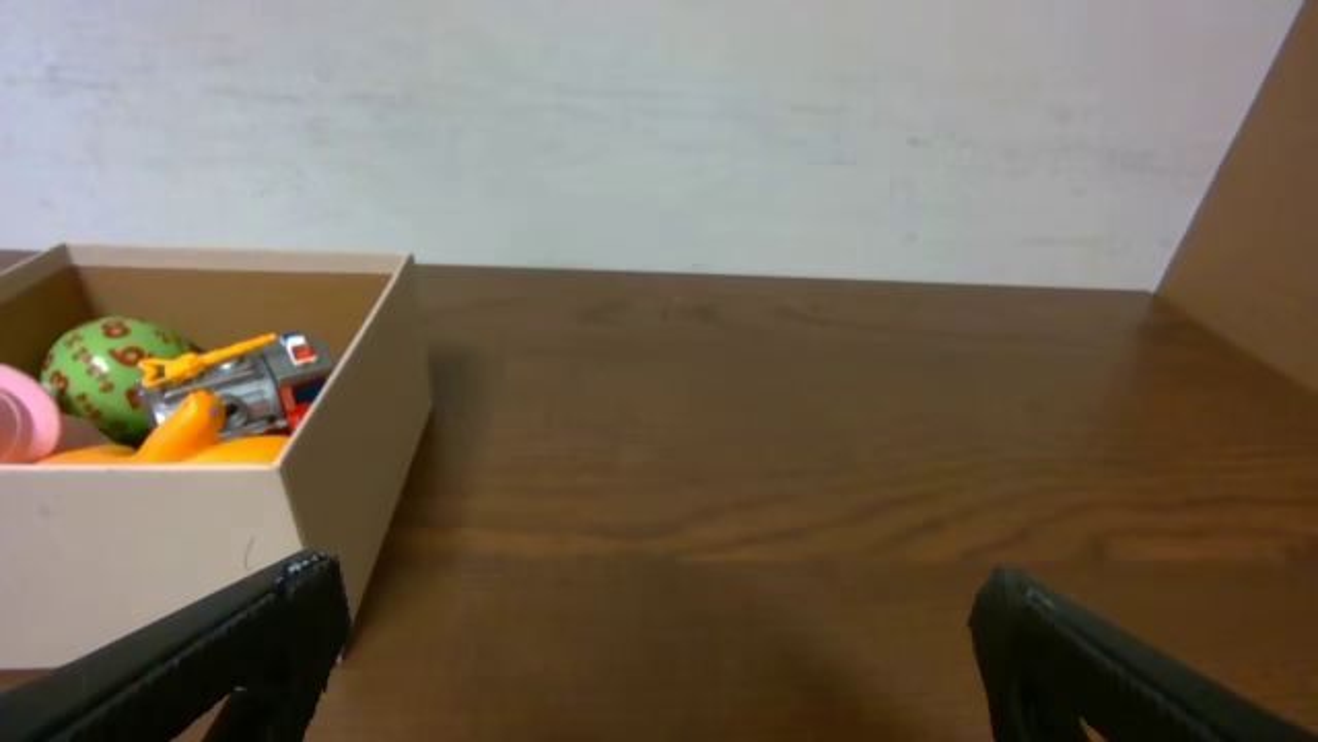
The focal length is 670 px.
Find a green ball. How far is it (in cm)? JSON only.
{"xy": [89, 369], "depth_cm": 32.4}
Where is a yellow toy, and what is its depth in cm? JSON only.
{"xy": [186, 440], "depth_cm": 27.9}
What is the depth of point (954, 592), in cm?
31.3
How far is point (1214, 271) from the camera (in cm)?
59.6
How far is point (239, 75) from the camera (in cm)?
53.7
